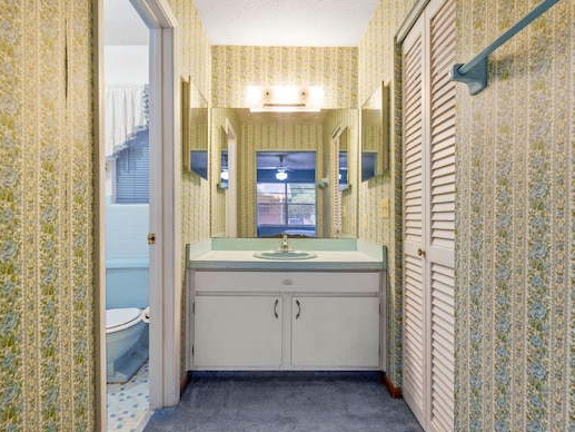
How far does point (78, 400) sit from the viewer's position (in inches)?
42.5

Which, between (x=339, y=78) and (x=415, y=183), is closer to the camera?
(x=415, y=183)

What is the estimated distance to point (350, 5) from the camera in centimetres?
232

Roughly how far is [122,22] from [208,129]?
955 mm

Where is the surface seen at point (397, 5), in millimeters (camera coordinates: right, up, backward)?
(573, 1099, -2020)

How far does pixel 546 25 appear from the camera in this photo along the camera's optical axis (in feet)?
2.90

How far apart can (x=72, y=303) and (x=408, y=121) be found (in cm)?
169

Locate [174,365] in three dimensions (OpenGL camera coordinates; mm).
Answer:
(-595, -784, -1976)

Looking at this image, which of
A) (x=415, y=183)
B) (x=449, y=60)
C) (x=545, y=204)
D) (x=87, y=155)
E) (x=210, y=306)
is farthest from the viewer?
(x=210, y=306)

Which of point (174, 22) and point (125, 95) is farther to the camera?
point (125, 95)

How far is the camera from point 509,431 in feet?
3.34

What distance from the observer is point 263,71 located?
2.83 meters

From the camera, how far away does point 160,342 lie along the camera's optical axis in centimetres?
193

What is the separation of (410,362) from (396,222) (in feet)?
2.36

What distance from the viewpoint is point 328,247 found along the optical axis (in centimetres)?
276

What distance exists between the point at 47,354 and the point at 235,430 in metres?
1.14

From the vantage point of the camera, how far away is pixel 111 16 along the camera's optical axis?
2.56 meters

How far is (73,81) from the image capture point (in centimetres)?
103

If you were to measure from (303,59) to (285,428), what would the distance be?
2409 mm

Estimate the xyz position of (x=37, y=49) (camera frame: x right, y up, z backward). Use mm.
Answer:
(-583, 387, -882)

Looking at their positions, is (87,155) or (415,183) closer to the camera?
(87,155)

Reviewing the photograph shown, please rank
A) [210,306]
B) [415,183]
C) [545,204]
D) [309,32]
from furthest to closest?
[309,32] > [210,306] > [415,183] > [545,204]

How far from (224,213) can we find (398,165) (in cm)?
128
